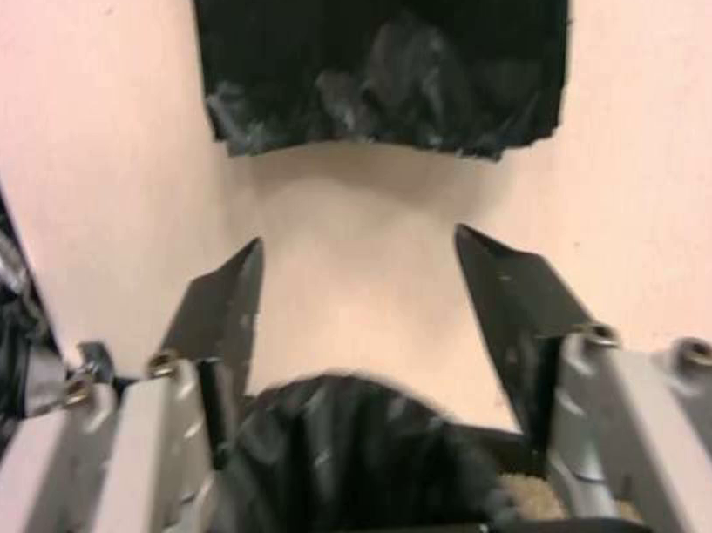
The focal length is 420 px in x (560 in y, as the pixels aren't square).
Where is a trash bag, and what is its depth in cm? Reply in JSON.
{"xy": [405, 24], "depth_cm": 32.2}
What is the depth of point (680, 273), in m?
0.40
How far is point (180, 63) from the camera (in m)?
0.48
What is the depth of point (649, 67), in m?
0.34
